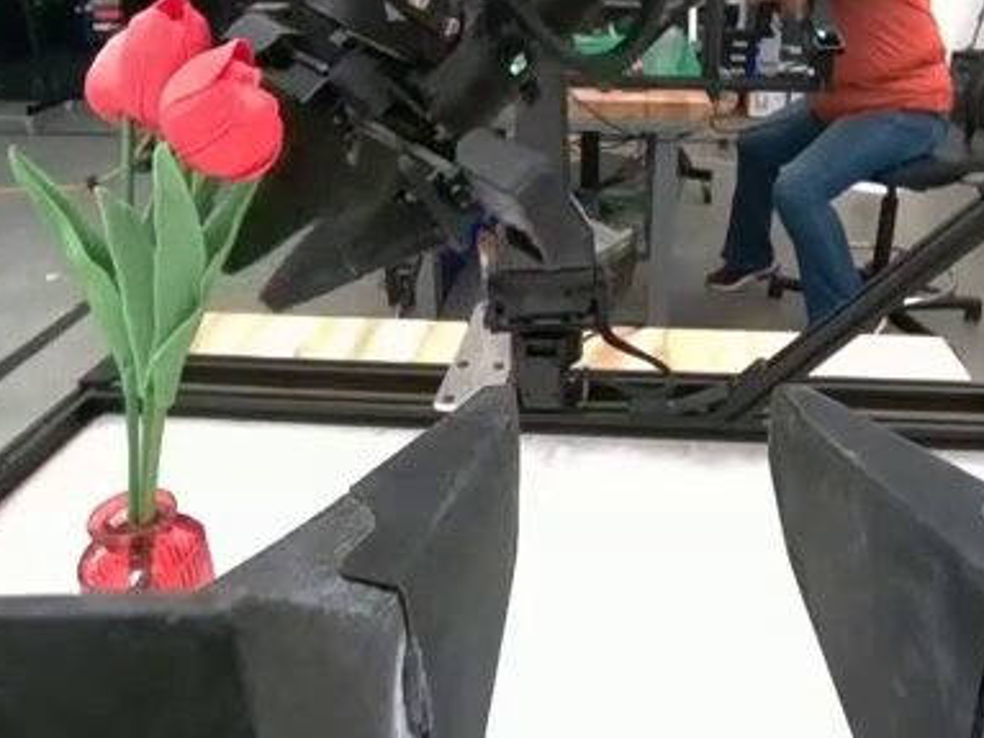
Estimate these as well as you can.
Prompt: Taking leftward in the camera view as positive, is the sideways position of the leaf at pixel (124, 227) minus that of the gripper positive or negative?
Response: positive

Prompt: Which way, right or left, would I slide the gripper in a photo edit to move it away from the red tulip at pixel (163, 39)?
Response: right

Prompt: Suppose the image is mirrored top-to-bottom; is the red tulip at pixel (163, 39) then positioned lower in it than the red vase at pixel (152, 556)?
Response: yes

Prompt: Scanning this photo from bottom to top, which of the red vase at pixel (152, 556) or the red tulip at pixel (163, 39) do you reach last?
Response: the red tulip

